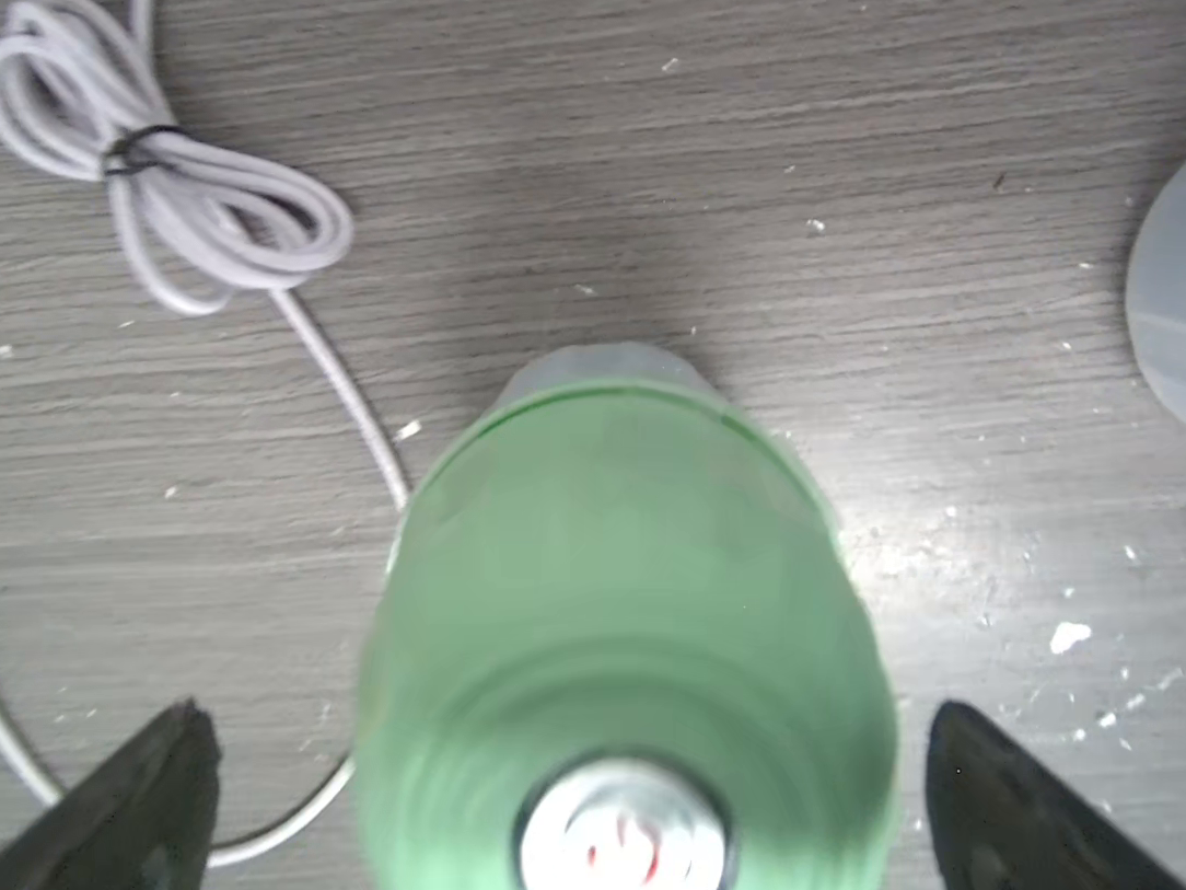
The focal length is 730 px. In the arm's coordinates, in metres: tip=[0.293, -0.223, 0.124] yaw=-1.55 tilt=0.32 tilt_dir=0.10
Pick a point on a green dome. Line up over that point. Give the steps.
Green dome: at (617, 670)
Going straight down, the gripper lands at: (552, 752)
Offset right in the picture ≈ 0.008 m
Offset up in the picture ≈ 0.015 m
Picture right, in the arm's axes = (cos(yaw), sin(yaw)) = (cos(-1.55), sin(-1.55)) = (0.021, -1.000)
Picture up, in the arm's axes = (-sin(yaw), cos(yaw)) = (1.000, 0.021)
Move = offset right × picture right + offset up × picture up = 0.008 × (0.021, -1.000) + 0.015 × (1.000, 0.021) = (0.015, -0.008) m
Goal = tip + move = (0.293, -0.223) + (0.015, -0.008) = (0.308, -0.231) m
Distance to move = √(0.015² + (-0.008)²) = 0.017 m
Lined up before moving (within 0.02 m)? 0.017 < 0.02, so yes
